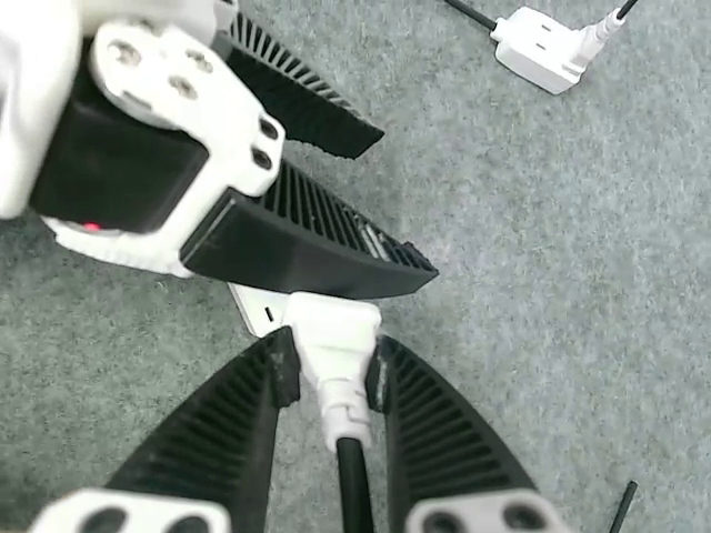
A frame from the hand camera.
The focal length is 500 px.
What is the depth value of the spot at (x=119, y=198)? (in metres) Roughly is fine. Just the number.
0.10
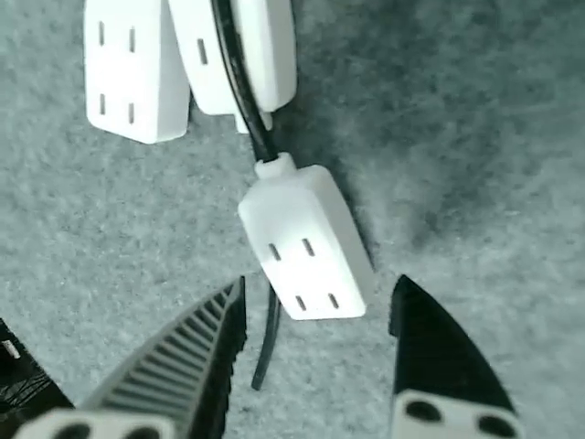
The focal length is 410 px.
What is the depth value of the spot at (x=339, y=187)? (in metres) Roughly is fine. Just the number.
0.14
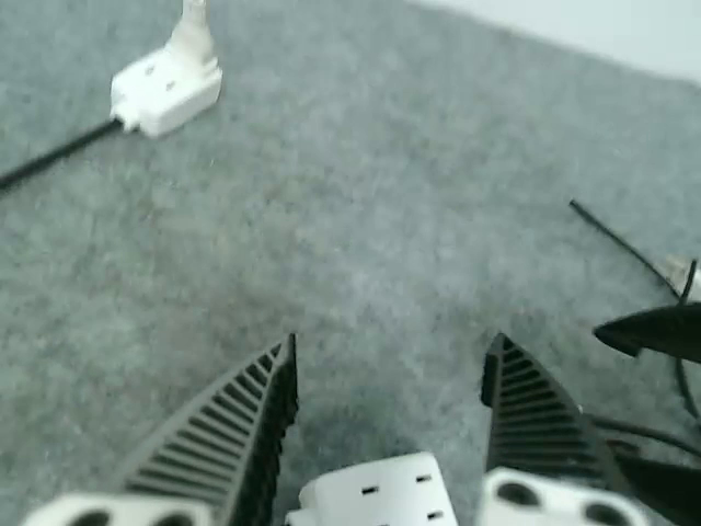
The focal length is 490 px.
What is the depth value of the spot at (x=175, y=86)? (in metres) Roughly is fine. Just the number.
0.23
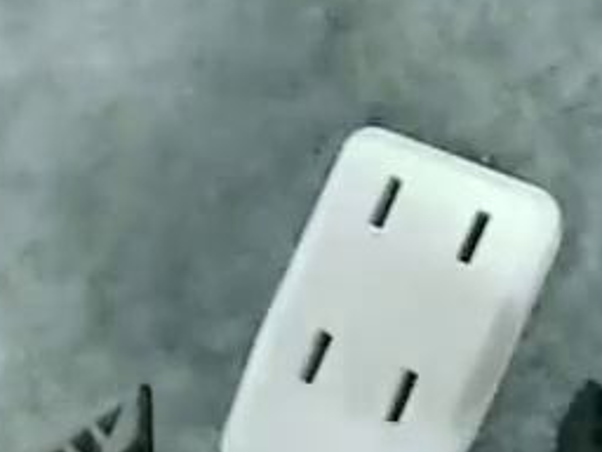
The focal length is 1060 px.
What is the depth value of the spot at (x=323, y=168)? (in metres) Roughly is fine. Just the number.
0.16
